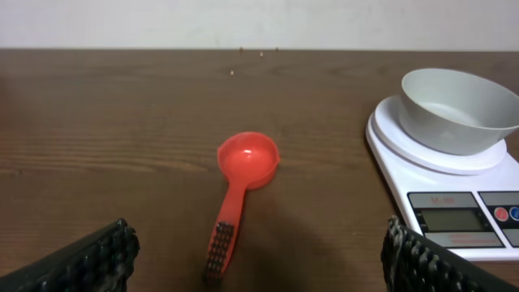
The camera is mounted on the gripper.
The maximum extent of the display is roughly 5.0 cm.
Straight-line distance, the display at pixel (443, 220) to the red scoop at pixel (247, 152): 20.4 cm.
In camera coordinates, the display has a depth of 23.6 cm.
